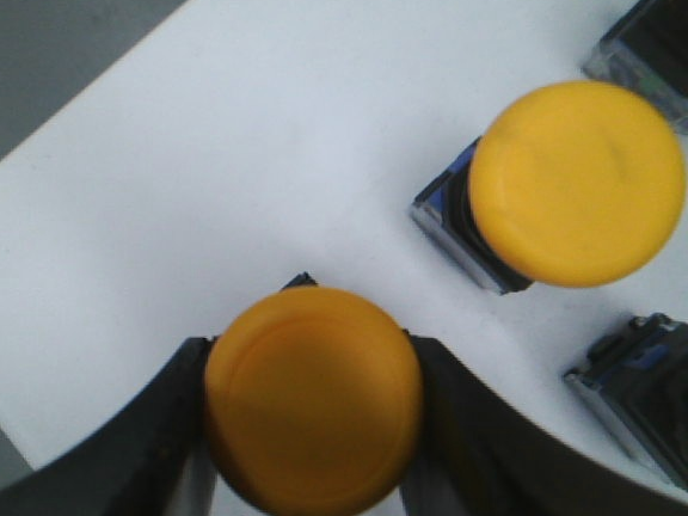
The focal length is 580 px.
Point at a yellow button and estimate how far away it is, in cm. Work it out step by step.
Location: (577, 182)
Edges: (503, 259), (653, 109)
Apparent size = sqrt((653 - 503)**2 + (259 - 109)**2) = 212 px
True size ~ 3.8 cm
Distance = focal length * true size / apparent size = 580 * 3.8 / 212 = 10.4 cm
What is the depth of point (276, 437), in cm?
9.8
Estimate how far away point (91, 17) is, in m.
0.972
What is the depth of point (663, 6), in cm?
14.5
